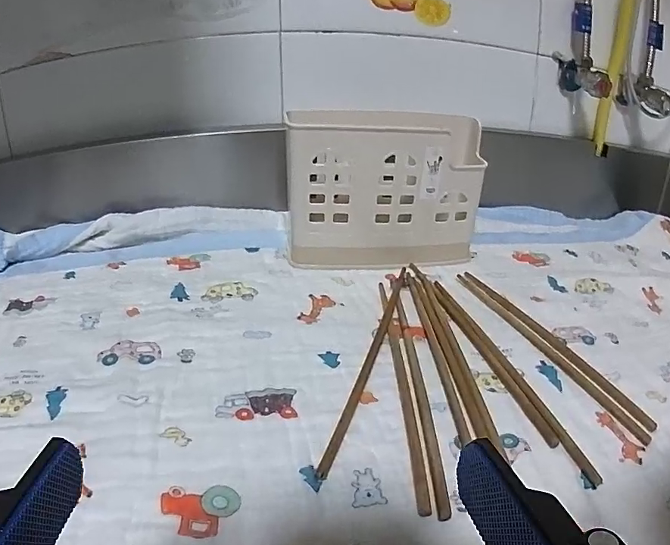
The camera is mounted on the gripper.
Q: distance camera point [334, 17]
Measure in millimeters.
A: 465 millimeters
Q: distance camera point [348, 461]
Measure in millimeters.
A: 266 millimeters
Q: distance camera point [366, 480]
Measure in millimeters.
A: 255 millimeters
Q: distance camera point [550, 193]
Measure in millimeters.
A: 607 millimeters
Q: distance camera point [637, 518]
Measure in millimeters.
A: 223 millimeters
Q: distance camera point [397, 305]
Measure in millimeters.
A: 408 millimeters
